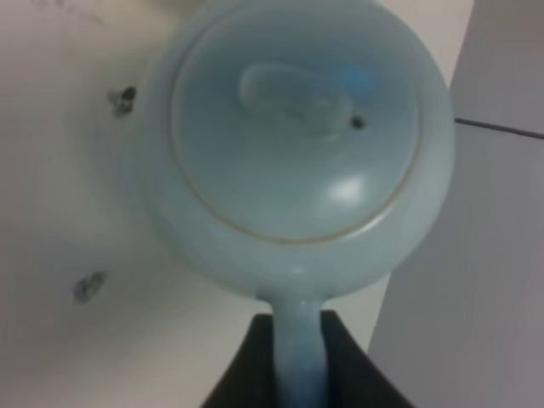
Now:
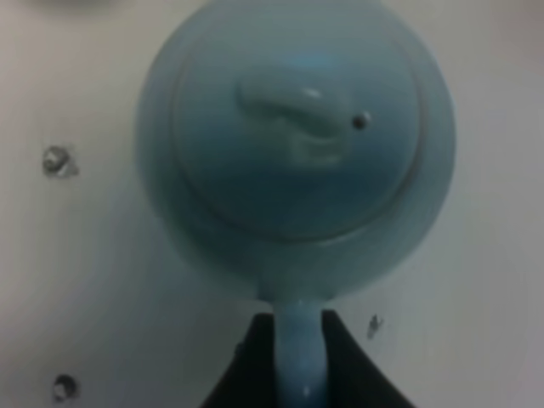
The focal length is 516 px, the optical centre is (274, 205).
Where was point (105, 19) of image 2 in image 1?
out of view
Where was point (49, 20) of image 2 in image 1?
out of view
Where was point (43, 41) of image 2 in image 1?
out of view
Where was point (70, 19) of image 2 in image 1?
out of view
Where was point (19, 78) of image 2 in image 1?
out of view
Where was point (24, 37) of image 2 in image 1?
out of view
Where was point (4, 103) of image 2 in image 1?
out of view
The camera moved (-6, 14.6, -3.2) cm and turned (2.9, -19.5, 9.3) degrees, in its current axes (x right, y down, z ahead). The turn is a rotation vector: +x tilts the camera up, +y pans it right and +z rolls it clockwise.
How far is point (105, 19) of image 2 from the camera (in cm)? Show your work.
Match in image 1: out of view, so can't triangulate
Estimated depth ≈ 17.2 cm
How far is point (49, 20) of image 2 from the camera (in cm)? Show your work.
Match in image 1: out of view, so can't triangulate
Estimated depth ≈ 16.7 cm
